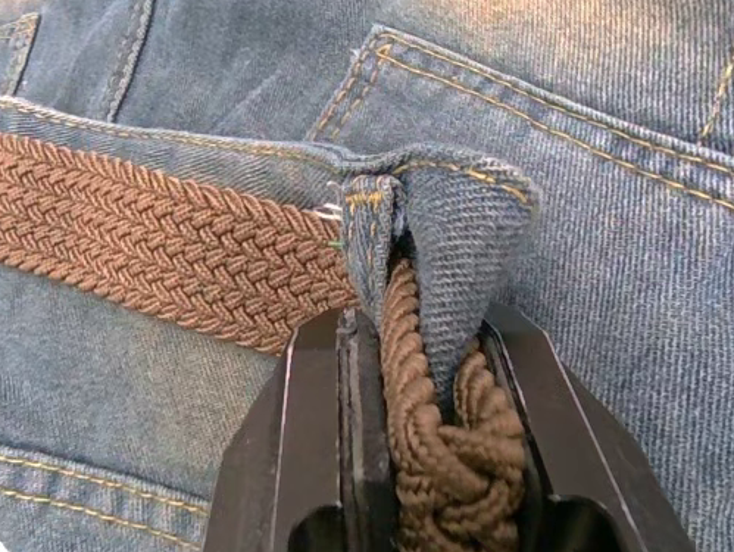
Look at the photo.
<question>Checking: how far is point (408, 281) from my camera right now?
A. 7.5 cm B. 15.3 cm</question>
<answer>A. 7.5 cm</answer>
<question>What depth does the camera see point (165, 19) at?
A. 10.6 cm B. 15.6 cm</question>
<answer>B. 15.6 cm</answer>
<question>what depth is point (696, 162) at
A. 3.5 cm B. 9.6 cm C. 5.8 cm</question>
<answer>B. 9.6 cm</answer>
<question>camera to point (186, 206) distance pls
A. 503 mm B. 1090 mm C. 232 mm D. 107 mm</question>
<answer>D. 107 mm</answer>
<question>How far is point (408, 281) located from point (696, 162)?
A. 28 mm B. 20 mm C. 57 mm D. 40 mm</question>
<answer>C. 57 mm</answer>
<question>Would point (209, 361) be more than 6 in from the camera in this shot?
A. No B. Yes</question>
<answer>A. No</answer>
